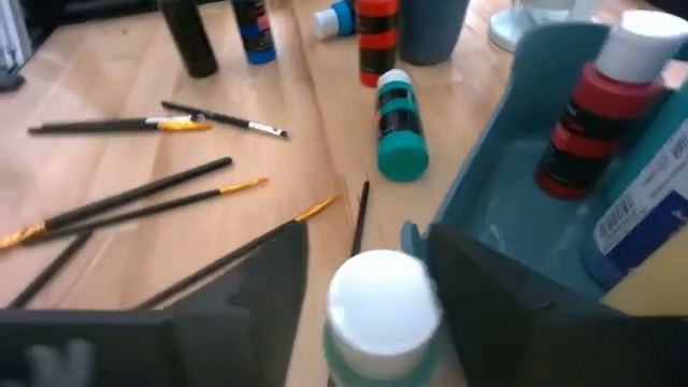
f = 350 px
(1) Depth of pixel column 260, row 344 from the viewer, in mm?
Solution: ~62 mm.
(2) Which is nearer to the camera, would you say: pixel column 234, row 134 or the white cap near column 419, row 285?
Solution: The white cap near column 419, row 285.
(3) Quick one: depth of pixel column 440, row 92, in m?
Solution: ~0.302 m.
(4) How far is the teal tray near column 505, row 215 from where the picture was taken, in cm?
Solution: ~20.9 cm.
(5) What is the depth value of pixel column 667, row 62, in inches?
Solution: ~5.7 in.
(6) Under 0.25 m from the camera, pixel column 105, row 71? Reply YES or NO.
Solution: NO.
